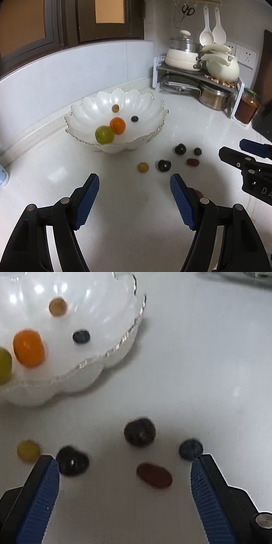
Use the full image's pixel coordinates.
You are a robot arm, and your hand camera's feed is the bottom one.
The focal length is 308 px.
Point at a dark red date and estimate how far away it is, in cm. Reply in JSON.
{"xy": [154, 475], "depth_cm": 24.8}
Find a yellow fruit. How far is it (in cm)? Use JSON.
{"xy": [28, 450], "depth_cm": 27.1}
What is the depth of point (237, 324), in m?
0.419
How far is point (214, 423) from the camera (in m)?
0.297
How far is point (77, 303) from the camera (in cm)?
45.0
